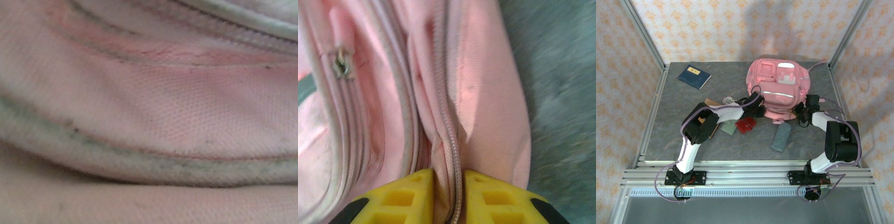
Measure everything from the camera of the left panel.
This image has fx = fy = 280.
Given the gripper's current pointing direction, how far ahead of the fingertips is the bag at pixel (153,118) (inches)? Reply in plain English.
Looks like 1.3 inches.

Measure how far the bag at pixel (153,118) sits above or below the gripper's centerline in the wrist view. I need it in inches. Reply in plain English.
0.8 inches up relative to the gripper axis.

